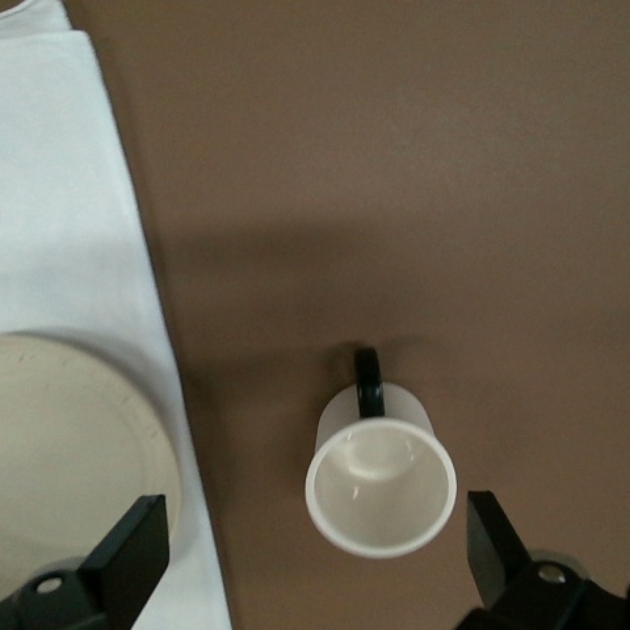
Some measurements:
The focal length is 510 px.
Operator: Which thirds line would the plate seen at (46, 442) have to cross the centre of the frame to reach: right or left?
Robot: right
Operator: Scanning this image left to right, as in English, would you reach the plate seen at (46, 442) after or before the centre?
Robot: before
